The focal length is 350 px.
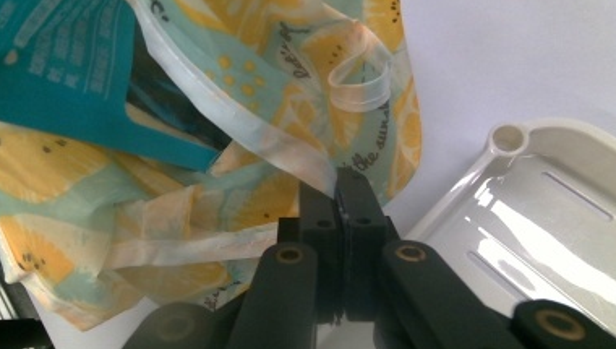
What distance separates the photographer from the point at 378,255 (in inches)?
3.12

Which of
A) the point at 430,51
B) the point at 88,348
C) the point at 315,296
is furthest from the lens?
the point at 88,348

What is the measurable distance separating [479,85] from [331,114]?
0.14 meters

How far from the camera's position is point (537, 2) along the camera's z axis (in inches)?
8.07

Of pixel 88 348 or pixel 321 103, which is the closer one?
pixel 321 103

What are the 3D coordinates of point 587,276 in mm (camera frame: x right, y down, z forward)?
(133, 49, 169)

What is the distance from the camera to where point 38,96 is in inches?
3.07

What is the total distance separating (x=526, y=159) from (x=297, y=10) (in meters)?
0.14

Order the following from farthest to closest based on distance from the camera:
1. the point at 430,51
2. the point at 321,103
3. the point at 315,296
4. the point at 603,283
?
the point at 430,51, the point at 603,283, the point at 321,103, the point at 315,296

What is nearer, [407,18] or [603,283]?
[603,283]

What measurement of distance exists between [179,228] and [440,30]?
0.20 meters

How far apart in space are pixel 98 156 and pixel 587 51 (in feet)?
0.78

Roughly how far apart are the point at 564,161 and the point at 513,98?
0.04m

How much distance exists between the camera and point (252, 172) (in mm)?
108

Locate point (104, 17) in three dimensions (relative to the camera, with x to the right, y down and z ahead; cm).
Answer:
(-5.6, -4.4, 9.6)

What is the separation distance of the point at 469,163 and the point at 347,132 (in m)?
0.12

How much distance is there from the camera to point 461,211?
193 mm

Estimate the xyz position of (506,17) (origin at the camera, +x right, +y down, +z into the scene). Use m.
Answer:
(0.117, -0.092, 0.209)

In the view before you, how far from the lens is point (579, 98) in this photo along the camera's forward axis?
0.19m

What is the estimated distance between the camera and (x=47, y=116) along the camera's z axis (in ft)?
0.24

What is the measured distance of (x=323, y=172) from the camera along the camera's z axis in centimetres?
10.3

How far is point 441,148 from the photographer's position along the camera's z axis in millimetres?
206

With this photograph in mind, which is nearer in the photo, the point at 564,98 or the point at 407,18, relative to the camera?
the point at 564,98
